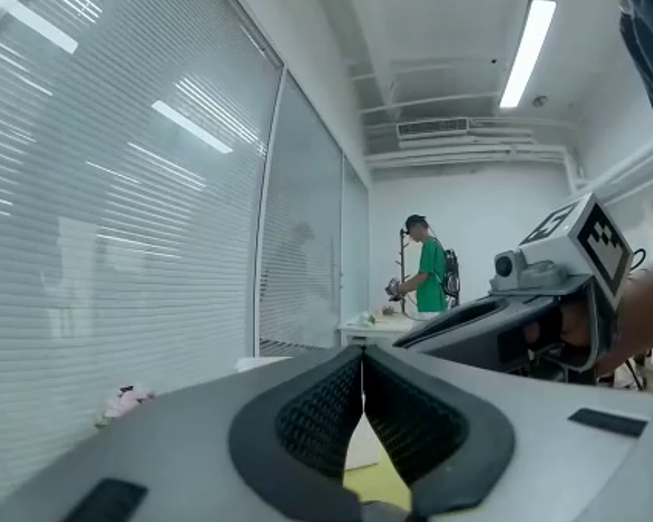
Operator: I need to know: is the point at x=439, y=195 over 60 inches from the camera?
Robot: Yes
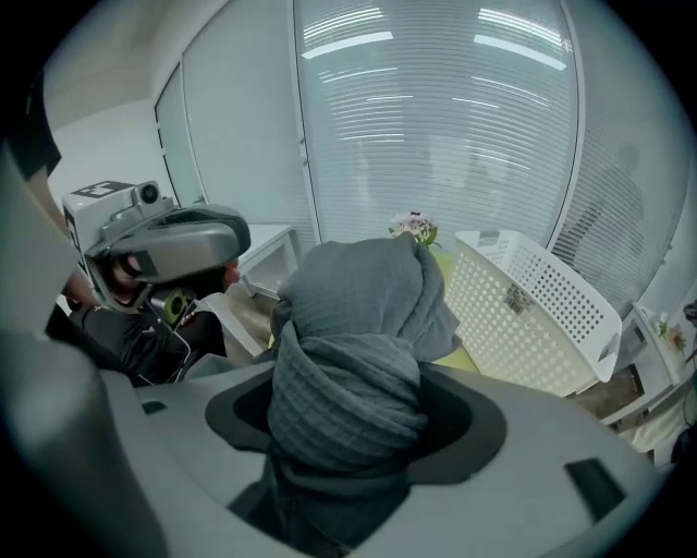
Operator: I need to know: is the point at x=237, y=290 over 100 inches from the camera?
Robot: No
